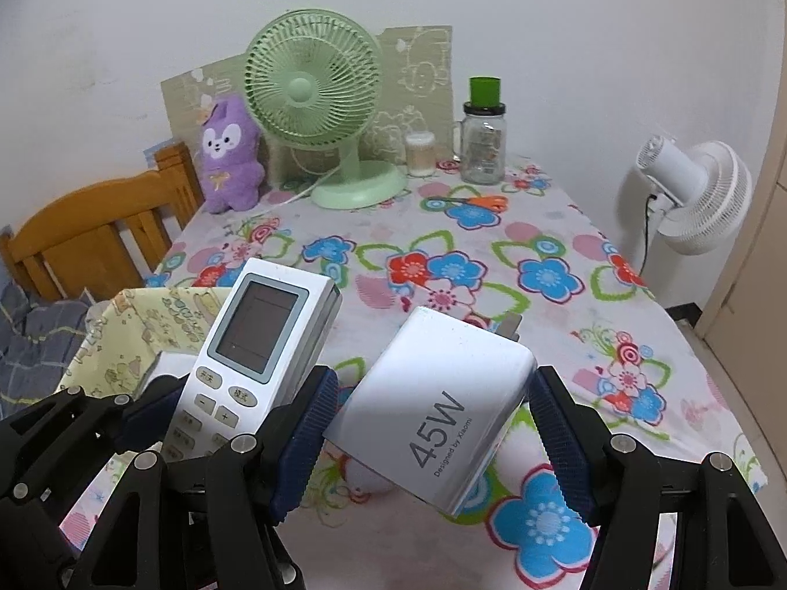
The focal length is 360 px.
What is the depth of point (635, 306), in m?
0.365
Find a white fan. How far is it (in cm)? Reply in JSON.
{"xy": [698, 197], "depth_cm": 60.2}
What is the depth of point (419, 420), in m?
0.095
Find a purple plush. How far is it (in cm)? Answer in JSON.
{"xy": [228, 156], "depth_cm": 53.7}
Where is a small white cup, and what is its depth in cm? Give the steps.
Pixel: (421, 154)
Endpoints: (419, 131), (422, 177)
Apparent size = sqrt((422 - 419)**2 + (177 - 131)**2) = 46 px
True size ~ 8.6 cm
Depth = focal length * true size / apparent size = 360 * 8.6 / 46 = 67.3 cm
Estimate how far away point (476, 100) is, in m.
0.527
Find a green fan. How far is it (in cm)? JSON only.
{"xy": [315, 98], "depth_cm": 41.0}
